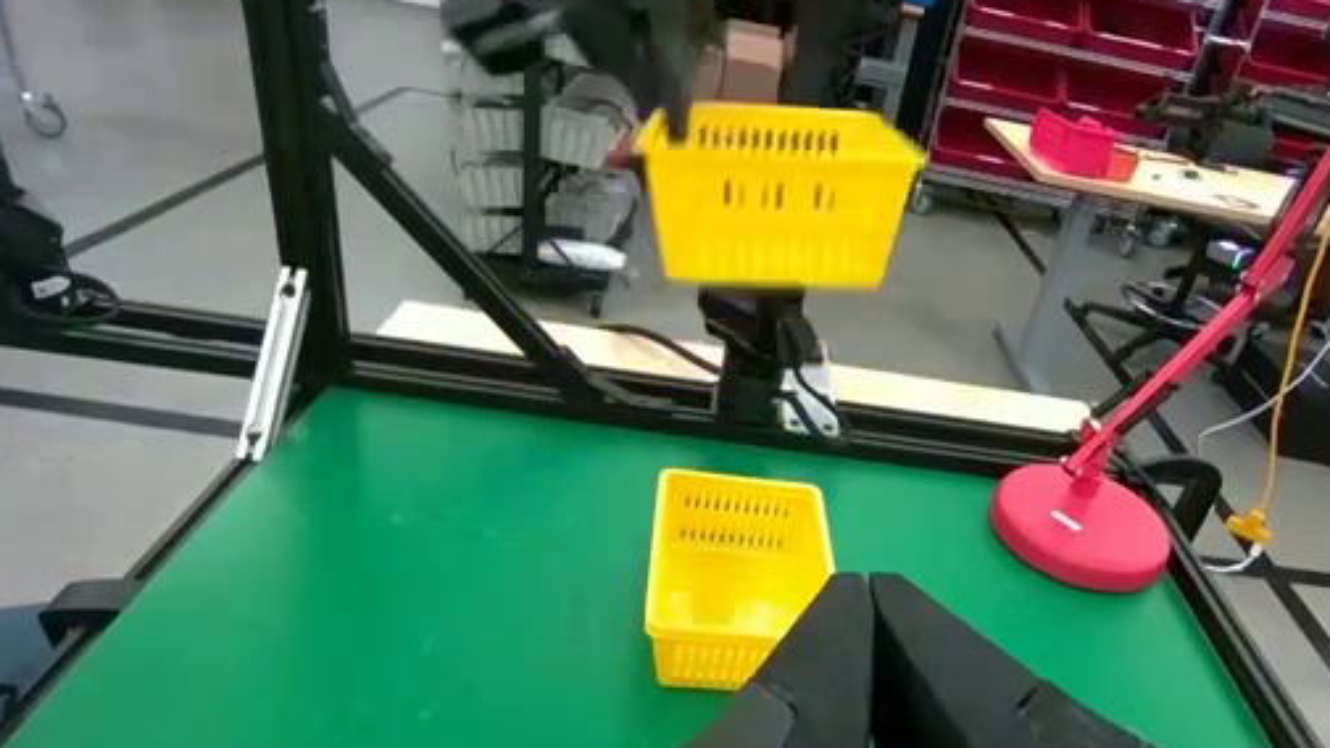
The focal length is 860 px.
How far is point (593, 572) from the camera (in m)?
0.576
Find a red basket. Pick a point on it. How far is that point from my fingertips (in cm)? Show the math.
Where the fingertips would meet: pixel (862, 606), depth ≈ 10.9 cm
Red basket: pixel (1007, 77), depth ≈ 382.1 cm
Ahead = object depth - fingertip depth = 382.1 - 10.9 = 371.2 cm
Right of the fingertips ≈ 101.6 cm
Down from the fingertips ≈ -174.3 cm
Straight-line distance = sqrt(ahead^2 + right^2 + down^2) = sqrt(371.2^2 + 101.6^2 + (-174.3)^2) = 422.5 cm
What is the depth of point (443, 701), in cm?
46.9
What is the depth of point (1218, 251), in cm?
336.2
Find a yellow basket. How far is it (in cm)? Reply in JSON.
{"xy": [738, 551], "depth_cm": 61.1}
